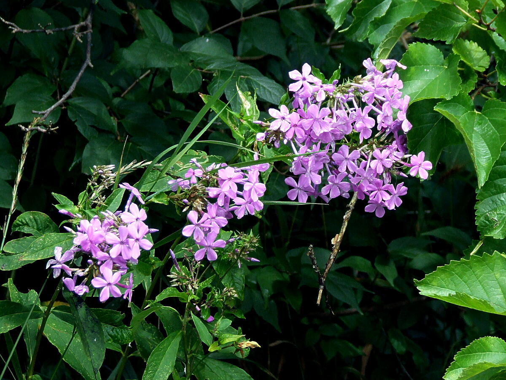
**To pick up the purple flower cluster at <348, 137>, how wide is it across?**
roughly 13.1 cm

**To pick up the purple flower at <107, 283>, how wide is it across?**
roughly 2.2 cm

**Which is nearer in depth, the purple flower cluster at <348, 137> or the purple flower at <107, 283>?**
the purple flower

